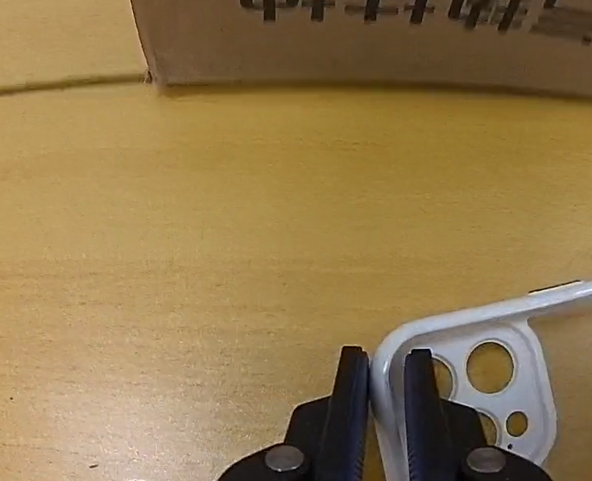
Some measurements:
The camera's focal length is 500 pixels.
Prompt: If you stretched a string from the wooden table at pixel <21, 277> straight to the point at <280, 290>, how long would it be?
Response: roughly 91 millimetres

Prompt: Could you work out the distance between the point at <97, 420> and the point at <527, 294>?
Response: roughly 135 millimetres

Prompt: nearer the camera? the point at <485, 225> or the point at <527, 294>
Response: the point at <527, 294>

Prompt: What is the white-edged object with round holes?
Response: It looks like a phone case with a white frame and camera cutouts.

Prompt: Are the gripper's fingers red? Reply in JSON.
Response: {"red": false, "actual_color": "black"}

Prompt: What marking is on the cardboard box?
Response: It has dark printed characters, partly cut off by the top of the photo.

